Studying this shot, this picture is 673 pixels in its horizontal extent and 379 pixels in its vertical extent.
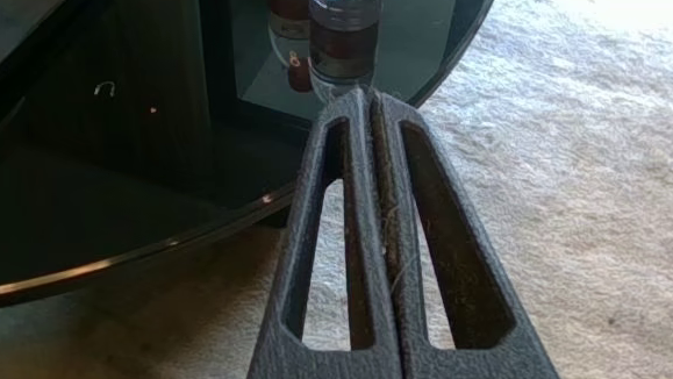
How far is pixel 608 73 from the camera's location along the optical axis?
1181mm

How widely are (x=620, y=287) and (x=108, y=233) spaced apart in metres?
0.710

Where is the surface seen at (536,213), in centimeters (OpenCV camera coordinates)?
(26.6, 3.1, 101.3)

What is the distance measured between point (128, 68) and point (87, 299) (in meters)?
0.458

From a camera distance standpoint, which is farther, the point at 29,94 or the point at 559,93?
the point at 559,93

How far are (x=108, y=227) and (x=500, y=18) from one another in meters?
0.969

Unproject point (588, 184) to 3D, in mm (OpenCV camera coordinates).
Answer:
(347, -8, 1044)

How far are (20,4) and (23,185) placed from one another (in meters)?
0.178

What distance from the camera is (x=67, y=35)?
54.2cm

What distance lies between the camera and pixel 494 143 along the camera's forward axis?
1084mm

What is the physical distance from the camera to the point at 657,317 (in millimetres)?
920

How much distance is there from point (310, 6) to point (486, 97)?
61.5 cm

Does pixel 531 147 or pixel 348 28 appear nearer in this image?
pixel 348 28

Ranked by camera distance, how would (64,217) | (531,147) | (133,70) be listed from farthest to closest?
(531,147) → (133,70) → (64,217)

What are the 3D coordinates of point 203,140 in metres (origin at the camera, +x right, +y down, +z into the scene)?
(-0.086, -0.032, 0.484)

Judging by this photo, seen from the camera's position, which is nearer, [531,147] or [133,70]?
[133,70]

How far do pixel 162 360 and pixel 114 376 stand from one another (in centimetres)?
5.4

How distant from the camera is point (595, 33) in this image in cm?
123.8

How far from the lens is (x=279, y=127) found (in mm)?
493

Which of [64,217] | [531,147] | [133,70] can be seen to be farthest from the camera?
[531,147]

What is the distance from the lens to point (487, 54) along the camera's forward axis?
1.203 metres

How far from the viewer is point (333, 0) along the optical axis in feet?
1.909

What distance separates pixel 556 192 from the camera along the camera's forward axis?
40.70 inches
